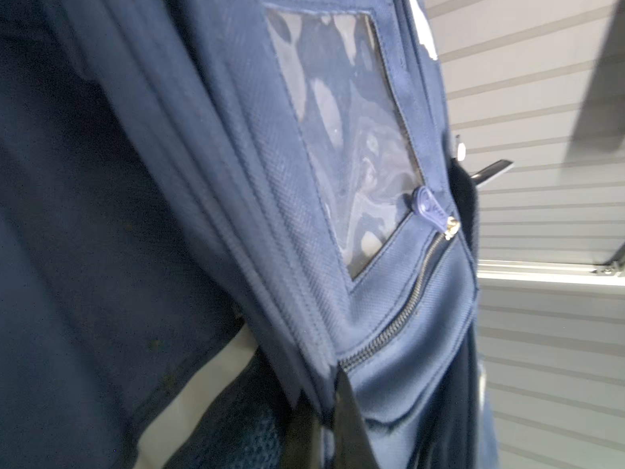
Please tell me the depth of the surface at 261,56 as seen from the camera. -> 2.7in
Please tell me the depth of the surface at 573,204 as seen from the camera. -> 19.5in
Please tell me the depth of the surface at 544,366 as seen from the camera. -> 23.8in
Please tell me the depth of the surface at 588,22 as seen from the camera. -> 11.4in
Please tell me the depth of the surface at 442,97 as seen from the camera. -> 8.4in
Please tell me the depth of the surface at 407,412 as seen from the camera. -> 5.1in
